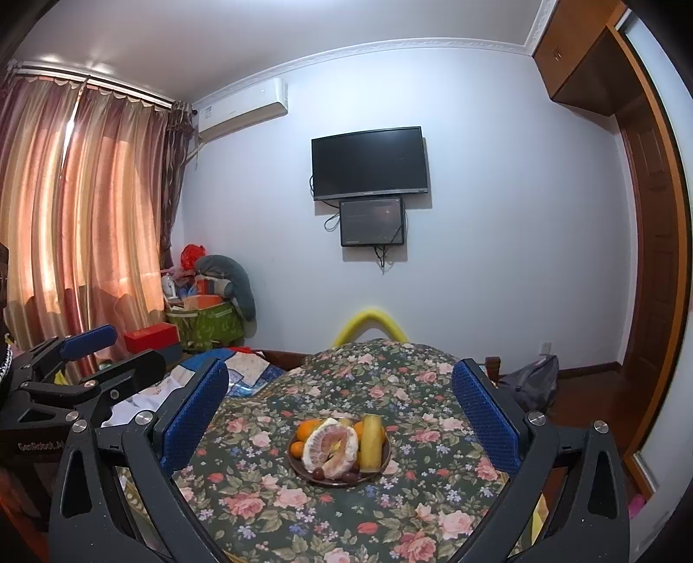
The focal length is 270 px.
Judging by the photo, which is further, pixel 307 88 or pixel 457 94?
pixel 307 88

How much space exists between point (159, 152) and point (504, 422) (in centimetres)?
258.5

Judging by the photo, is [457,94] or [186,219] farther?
[186,219]

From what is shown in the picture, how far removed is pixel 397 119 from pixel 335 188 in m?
0.644

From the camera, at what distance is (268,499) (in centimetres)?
31.6

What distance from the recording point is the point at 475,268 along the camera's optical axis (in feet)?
4.940

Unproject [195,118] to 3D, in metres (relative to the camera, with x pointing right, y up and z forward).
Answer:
(-1.390, 1.639, 1.947)

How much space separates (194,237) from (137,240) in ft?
2.028

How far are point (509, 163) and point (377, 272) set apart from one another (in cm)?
114.7

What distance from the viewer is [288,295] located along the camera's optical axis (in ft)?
6.248

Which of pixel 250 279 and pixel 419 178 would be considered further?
pixel 250 279

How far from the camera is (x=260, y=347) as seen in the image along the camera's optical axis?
6.715 ft

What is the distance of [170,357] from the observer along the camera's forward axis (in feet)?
3.707

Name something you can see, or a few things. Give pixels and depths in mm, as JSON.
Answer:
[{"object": "oranges", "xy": [306, 431], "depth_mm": 460}, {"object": "banana", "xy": [373, 442], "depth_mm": 392}, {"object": "pomelo", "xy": [331, 448], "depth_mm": 426}]

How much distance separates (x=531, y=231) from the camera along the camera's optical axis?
1.351 metres

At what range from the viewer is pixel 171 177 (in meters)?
1.857

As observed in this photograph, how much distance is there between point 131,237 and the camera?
59.07 inches

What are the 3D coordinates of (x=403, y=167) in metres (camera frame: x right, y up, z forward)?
(0.389, 0.723, 1.473)
